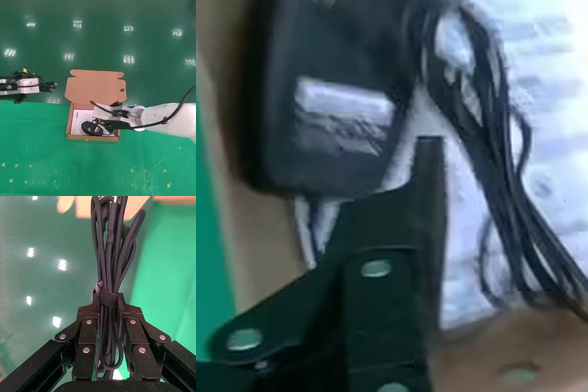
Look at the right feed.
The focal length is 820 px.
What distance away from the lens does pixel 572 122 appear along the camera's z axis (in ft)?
1.06

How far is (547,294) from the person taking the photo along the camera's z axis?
0.32 meters

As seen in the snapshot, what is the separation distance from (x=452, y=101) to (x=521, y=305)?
3.28 inches

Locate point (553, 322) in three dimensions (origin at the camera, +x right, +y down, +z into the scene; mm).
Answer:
(63, 49, 314)

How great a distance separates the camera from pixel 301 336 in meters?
0.11

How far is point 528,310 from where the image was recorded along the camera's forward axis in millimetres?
315

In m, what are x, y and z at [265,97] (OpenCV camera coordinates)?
(-0.039, -0.031, 0.264)

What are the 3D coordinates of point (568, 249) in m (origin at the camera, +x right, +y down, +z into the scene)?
(0.071, 0.021, 0.322)

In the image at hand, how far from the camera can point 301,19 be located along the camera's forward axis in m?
0.27

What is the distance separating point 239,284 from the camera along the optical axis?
0.909 ft

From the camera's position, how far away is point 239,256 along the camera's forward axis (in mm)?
278

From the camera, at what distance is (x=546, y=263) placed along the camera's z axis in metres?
0.32

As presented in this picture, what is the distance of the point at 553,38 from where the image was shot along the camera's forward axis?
1.057 ft

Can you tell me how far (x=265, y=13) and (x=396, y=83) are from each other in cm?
5.0
